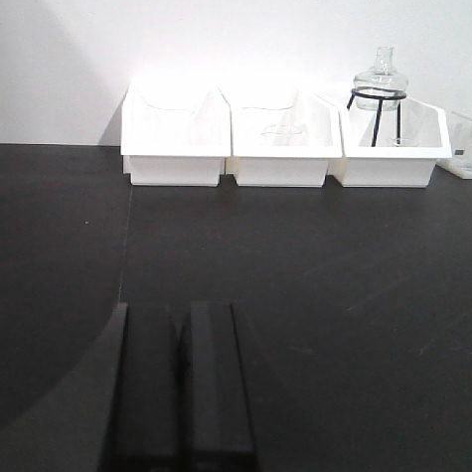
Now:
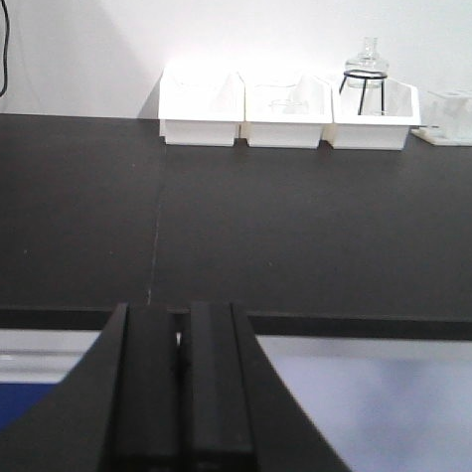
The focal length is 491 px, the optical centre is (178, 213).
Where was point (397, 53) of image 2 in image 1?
[411, 64]
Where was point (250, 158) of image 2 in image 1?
[239, 203]
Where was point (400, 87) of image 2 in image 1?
[423, 110]
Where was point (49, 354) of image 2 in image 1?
out of view
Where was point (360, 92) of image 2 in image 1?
[372, 116]
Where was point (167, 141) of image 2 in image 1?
[133, 181]
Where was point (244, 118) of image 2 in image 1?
[232, 153]
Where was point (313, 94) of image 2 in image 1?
[314, 118]
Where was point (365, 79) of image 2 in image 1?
[378, 100]
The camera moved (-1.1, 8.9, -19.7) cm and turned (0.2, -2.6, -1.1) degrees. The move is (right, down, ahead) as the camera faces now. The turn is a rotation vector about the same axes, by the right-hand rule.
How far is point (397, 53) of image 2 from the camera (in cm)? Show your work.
In image 1: (411, 64)
Lens distortion: small
With the camera's turn undone = (411, 64) rotated by (-0.2, 2.6, 1.1) degrees = (442, 67)
Disparity in x = 442 - 397 = 45 px
Pixels from centre = 442 - 178 = 264 px
Depth = (focal length × move right - pixels from centre × move ahead) / disparity = (491 × (-1.1) - 264 × (-19.7)) / 45 = (-540.1 - (-5200.8)) / 45 = 4660.7 / 45 = 103.6 cm
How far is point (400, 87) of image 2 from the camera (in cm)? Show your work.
In image 1: (423, 110)
Lens distortion: small
With the camera's turn undone = (423, 110) rotated by (-0.2, 2.6, 1.1) degrees = (453, 114)
Disparity in x = 453 - 400 = 53 px
Pixels from centre = 453 - 178 = 275 px
Depth = (focal length × move right - pixels from centre × move ahead) / disparity = (491 × (-1.1) - 275 × (-19.7)) / 53 = (-540.1 - (-5417.5)) / 53 = 4877.4 / 53 = 92.0 cm
